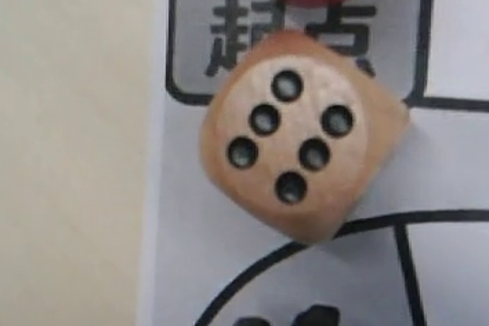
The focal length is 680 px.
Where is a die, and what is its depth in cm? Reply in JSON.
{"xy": [300, 130], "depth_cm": 11.0}
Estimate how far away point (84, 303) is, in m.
0.152
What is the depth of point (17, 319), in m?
0.156
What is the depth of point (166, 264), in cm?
14.8
